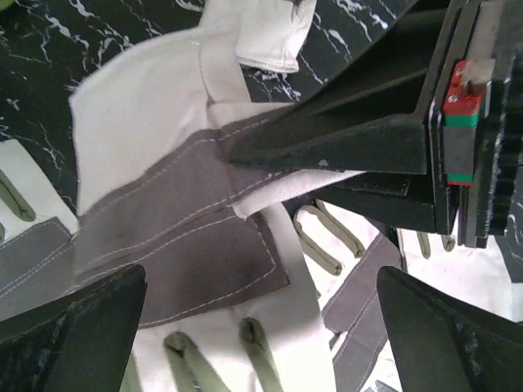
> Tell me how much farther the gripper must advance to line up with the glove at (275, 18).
405 mm
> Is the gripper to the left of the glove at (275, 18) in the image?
yes
